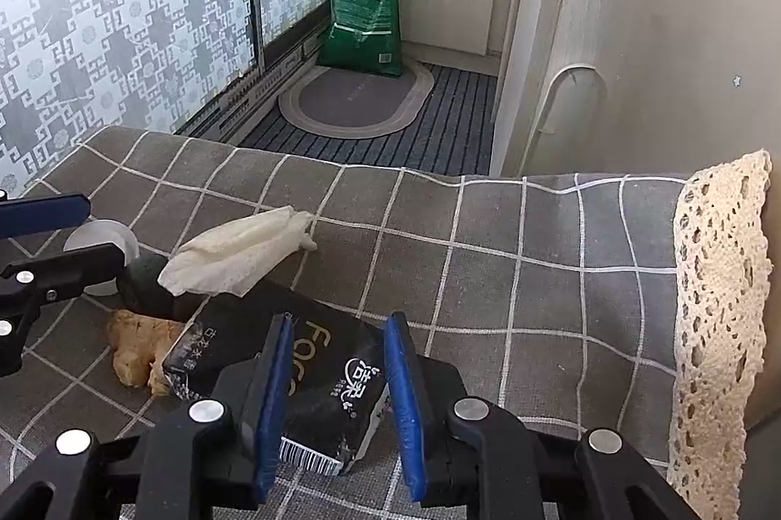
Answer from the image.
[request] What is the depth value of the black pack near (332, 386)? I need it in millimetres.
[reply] 140 mm
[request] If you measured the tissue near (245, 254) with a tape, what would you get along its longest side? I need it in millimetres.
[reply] 60 mm
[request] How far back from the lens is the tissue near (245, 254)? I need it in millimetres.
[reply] 155 mm
